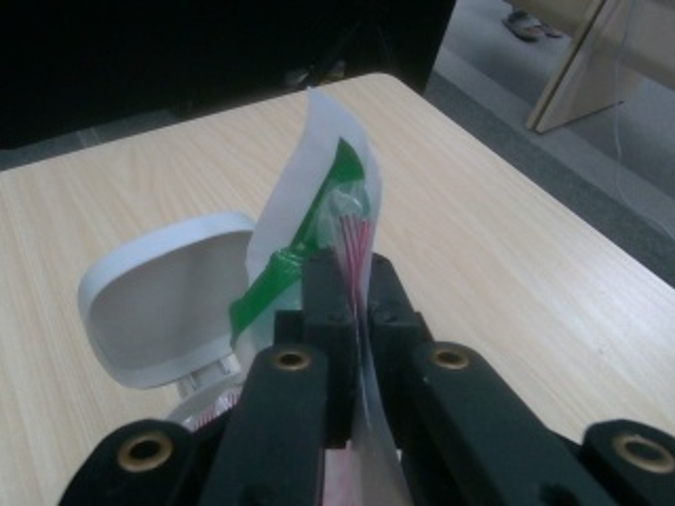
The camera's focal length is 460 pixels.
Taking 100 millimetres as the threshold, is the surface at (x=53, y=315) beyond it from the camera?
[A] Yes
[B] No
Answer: [A]
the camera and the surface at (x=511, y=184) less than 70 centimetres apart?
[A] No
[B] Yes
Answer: [B]
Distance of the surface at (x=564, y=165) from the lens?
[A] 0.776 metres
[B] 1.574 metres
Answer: [B]
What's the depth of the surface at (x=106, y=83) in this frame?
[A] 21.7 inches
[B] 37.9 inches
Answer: [B]
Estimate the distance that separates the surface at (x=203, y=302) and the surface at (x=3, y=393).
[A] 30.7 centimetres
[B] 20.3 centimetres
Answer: [B]
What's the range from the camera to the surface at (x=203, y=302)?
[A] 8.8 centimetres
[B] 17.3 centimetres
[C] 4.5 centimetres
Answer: [B]
